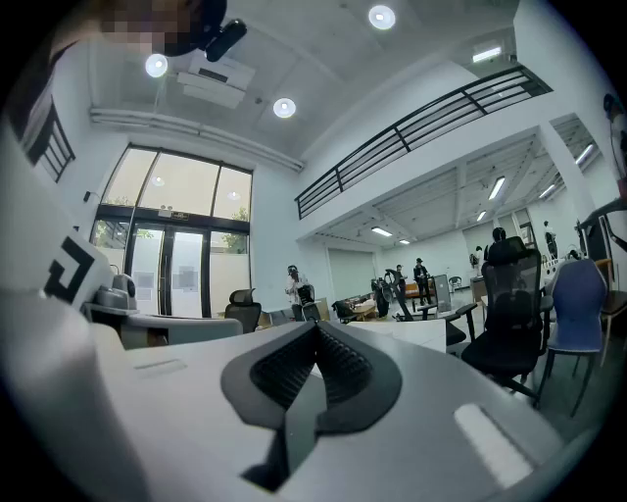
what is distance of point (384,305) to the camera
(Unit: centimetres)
about 395.3 centimetres

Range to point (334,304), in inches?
about 150.4 inches

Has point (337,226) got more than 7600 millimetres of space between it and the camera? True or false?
false

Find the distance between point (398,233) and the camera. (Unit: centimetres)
about 452.3 centimetres

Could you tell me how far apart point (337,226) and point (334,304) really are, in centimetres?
about 209.1 centimetres

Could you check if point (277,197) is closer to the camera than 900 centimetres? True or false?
true

